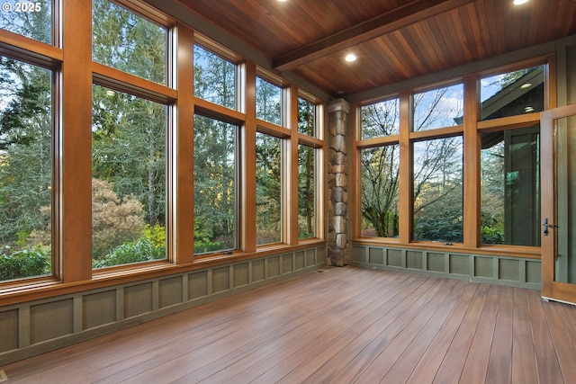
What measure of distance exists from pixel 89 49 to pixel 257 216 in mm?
2887

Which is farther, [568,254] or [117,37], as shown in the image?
[568,254]

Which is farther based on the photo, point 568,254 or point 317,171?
point 317,171

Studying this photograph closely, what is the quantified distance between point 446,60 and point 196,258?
4.93 m

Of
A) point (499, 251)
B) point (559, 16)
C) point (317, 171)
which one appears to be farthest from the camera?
point (317, 171)

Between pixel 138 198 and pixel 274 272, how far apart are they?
7.96ft

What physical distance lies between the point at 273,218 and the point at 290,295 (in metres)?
1.39

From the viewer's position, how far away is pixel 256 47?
14.2 ft

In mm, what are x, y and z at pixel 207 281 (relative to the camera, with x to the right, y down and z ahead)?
(-1027, 1136, 3660)

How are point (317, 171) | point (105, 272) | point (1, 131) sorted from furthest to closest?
point (317, 171)
point (105, 272)
point (1, 131)

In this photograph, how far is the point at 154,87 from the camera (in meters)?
3.18

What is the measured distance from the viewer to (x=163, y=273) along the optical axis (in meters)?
3.20

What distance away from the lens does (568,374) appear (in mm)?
2105

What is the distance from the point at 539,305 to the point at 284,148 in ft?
13.7

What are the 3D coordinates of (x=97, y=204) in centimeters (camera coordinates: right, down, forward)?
(-188, 12, 284)

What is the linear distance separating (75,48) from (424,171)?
17.6ft

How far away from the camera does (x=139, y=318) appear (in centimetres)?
300

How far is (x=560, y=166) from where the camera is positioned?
3.85 metres

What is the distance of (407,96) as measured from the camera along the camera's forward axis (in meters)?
5.42

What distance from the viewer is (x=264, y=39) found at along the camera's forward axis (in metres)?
4.10

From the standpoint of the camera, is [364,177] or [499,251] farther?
[364,177]

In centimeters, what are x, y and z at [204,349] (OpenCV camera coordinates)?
(-71, 135, 246)

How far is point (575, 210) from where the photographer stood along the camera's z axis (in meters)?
3.76
